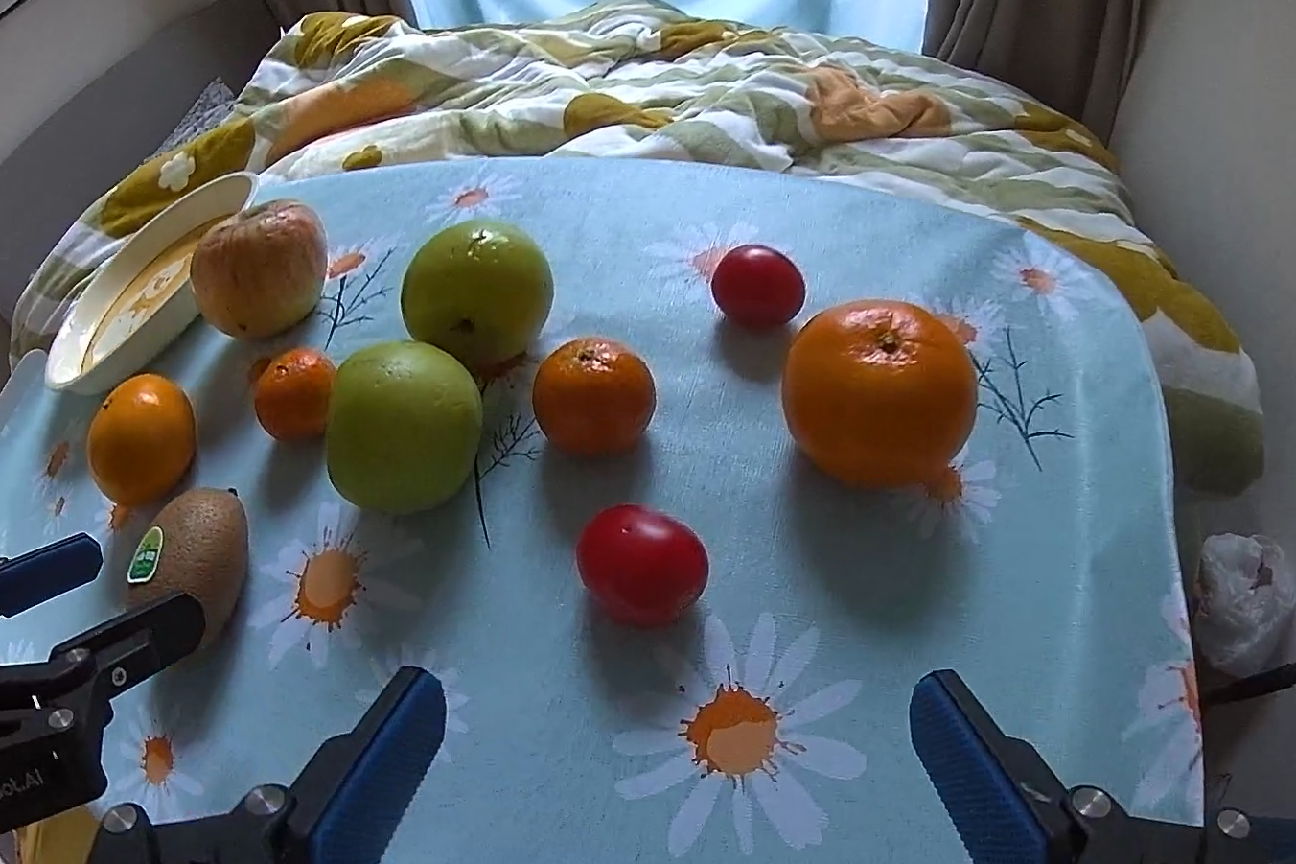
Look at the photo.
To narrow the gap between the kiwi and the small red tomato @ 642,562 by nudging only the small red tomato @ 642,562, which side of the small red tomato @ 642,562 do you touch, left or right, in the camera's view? right
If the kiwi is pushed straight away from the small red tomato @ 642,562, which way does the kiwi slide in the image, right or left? left
